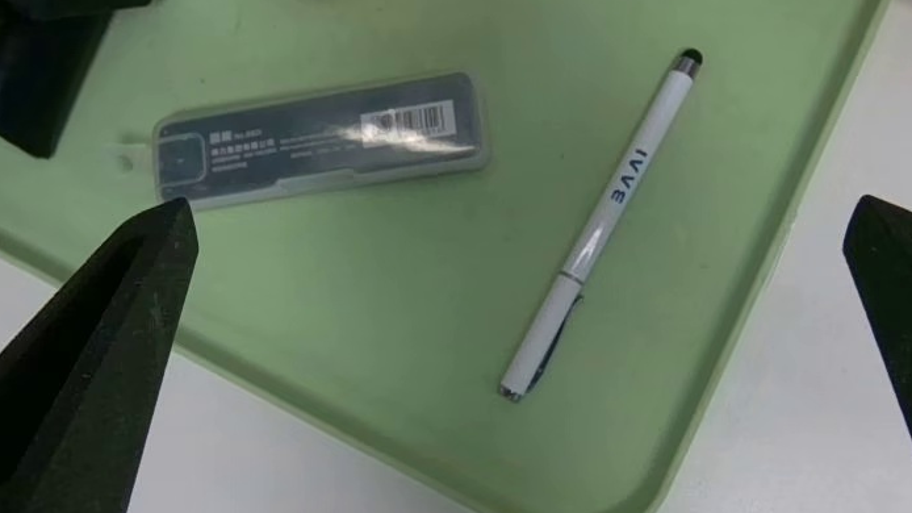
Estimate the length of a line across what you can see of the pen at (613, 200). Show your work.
Physical span: about 14.0 cm
Edge pixels: (510, 399), (692, 49)
Apparent span = sqrt((692 - 510)^2 + (399 - 49)^2) = 394 px
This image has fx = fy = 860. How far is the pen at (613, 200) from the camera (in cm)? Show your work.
Distance from the camera = focal length * physical span / apparent span = 860 * 14.0 / 394 = 30.6 cm
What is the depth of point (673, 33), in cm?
31.1
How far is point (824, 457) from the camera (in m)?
0.284
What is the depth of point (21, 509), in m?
0.070
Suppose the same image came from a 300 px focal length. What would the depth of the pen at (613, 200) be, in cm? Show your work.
Distance from the camera = focal length * physical span / apparent span = 300 * 14.0 / 394 = 10.7 cm
